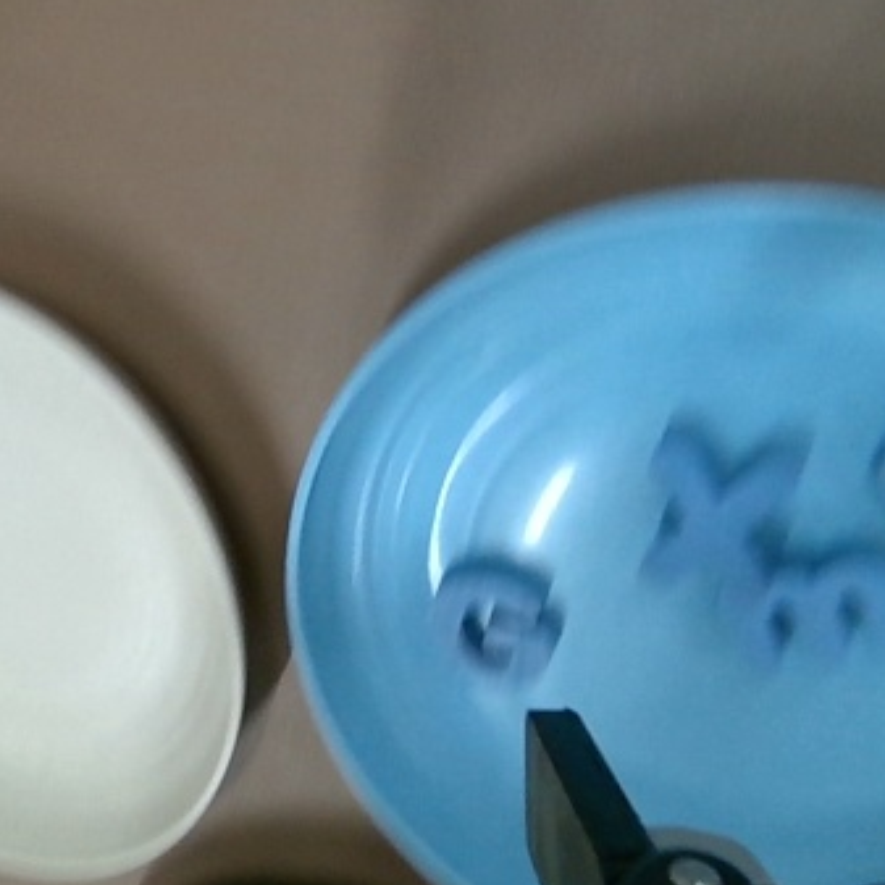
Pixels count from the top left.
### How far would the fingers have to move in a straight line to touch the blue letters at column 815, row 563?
Distance from the claw tips to the blue letters at column 815, row 563 is estimated at 0.137 m.

